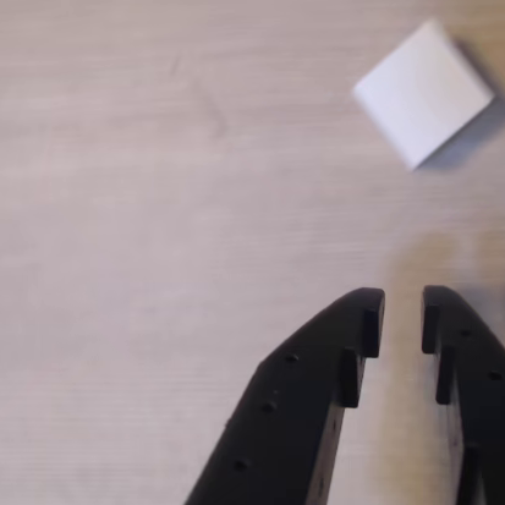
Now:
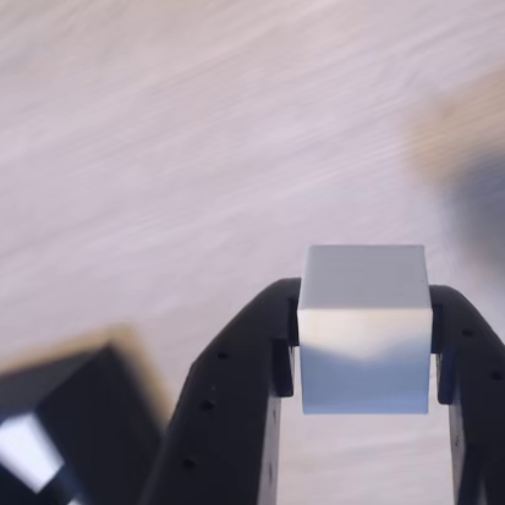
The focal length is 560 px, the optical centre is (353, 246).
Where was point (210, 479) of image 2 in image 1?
on the gripper
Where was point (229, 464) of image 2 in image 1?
on the gripper
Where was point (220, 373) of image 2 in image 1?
on the gripper
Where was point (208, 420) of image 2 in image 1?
on the gripper
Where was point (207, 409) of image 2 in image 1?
on the gripper
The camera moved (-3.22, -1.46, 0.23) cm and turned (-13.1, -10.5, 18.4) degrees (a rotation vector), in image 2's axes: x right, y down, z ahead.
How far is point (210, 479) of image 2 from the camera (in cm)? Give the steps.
Match in image 1: it moves with the camera, so can't triangulate
Depth ≈ 7.0 cm
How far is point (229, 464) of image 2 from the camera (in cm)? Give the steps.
Match in image 1: it moves with the camera, so can't triangulate
Depth ≈ 7.3 cm
